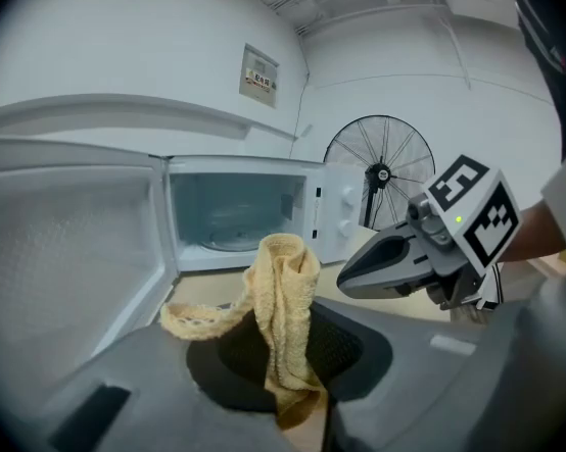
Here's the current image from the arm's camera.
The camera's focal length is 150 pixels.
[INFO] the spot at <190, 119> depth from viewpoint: 0.881 meters
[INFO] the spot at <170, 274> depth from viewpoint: 0.252 meters
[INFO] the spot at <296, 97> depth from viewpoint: 1.436 meters
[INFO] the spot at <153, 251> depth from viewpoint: 0.211 meters
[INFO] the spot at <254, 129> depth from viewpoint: 1.258 meters
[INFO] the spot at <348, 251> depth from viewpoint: 0.384 meters
